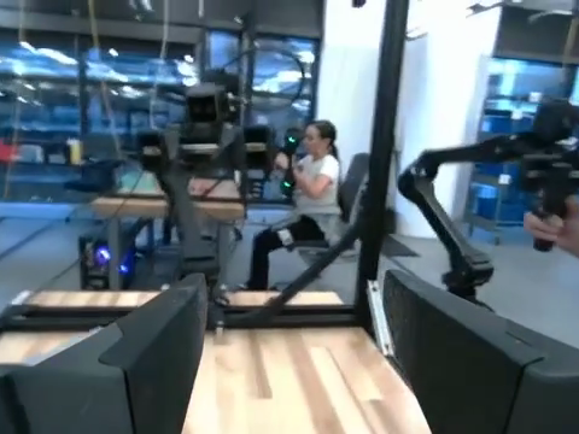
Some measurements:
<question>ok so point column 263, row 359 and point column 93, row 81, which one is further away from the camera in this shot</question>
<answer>Point column 93, row 81</answer>
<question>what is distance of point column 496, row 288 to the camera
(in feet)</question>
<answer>~11.5 feet</answer>
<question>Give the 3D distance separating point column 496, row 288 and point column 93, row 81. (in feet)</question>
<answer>~14.9 feet</answer>
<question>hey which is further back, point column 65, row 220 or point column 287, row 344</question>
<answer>Point column 65, row 220</answer>
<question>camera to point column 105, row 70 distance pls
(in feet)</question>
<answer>~13.7 feet</answer>
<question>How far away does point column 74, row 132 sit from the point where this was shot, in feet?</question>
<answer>~13.8 feet</answer>
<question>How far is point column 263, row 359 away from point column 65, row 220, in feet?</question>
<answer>~14.8 feet</answer>
